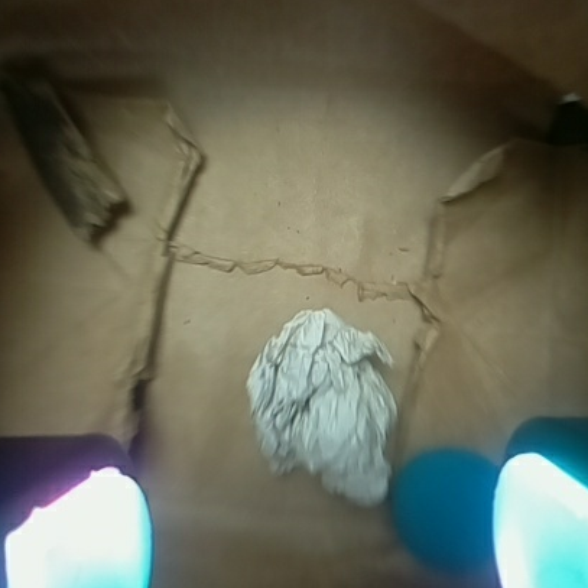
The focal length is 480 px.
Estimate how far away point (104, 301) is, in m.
0.182
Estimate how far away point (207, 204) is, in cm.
18.6
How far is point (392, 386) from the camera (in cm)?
18.3
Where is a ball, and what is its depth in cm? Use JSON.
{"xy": [442, 493], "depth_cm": 14.9}
